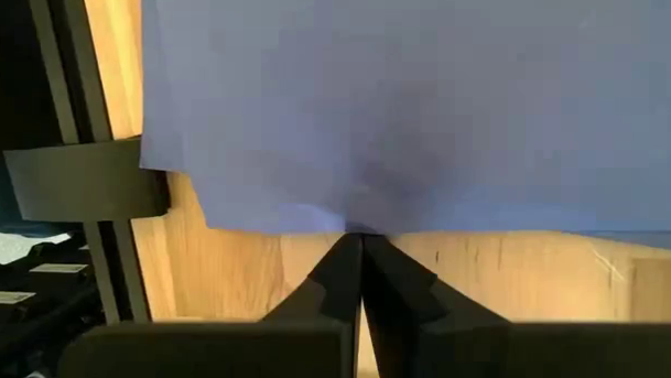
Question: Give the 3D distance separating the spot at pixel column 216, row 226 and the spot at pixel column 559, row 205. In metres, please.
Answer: They're about 0.097 metres apart.

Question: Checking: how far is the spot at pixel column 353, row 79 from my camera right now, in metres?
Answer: Around 0.095 metres.

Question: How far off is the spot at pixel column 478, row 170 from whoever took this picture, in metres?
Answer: That's 0.094 metres.

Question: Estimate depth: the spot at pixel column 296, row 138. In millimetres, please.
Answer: 101 millimetres from the camera.

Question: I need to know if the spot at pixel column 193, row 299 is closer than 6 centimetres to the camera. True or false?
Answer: False.

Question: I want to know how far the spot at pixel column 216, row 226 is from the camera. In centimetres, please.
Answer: 11.2 centimetres.

